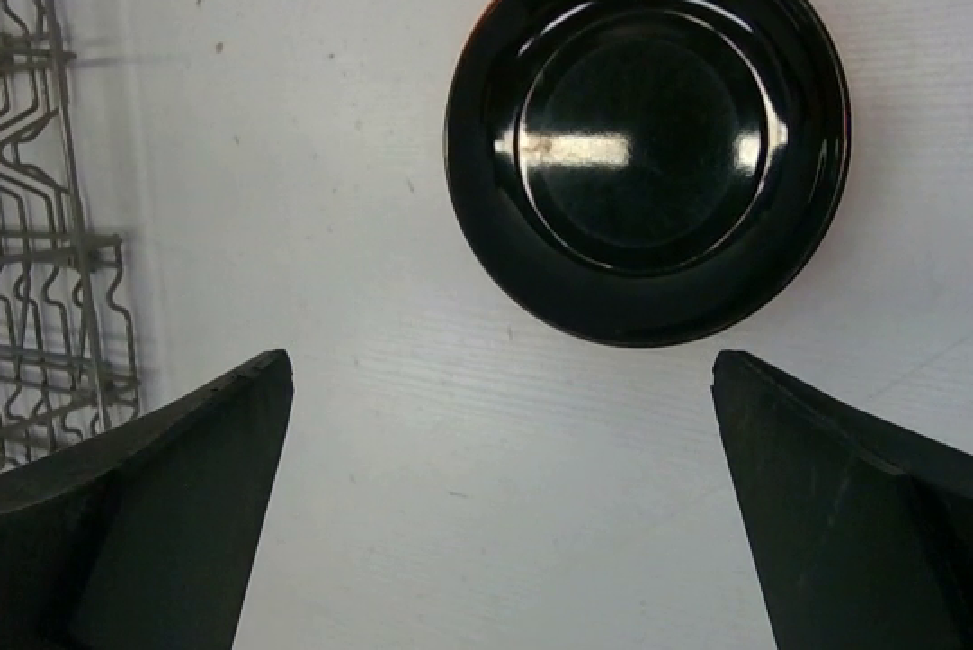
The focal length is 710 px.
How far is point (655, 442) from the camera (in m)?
0.29
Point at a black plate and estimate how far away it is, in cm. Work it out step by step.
Location: (648, 114)
Edge pixels: (446, 135), (848, 135)
Apparent size = 848 - 446 = 402 px
Physical size: about 14.5 cm
Distance = focal length * physical size / apparent size = 710 * 14.5 / 402 = 25.6 cm
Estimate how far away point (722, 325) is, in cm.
24.6
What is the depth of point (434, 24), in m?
0.30
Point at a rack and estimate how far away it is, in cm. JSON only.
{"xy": [27, 330], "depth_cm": 45.2}
